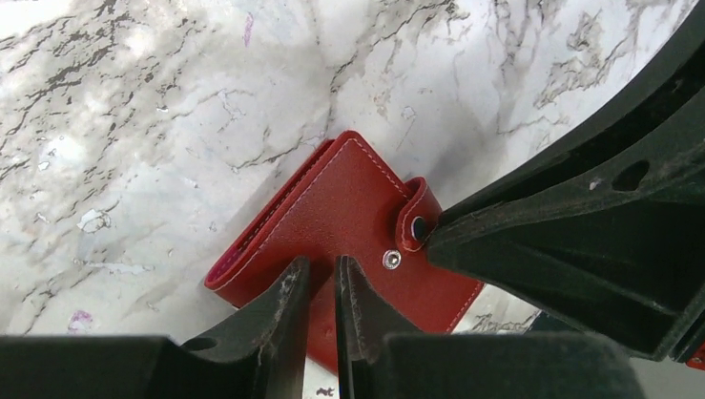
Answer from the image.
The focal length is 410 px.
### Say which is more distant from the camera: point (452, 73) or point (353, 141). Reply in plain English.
Point (452, 73) lies farther out.

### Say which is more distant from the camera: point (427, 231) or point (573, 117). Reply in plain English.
Point (573, 117) lies farther out.

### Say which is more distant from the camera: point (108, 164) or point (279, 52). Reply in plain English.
Point (279, 52) lies farther out.

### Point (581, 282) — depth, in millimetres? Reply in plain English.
That's 133mm.

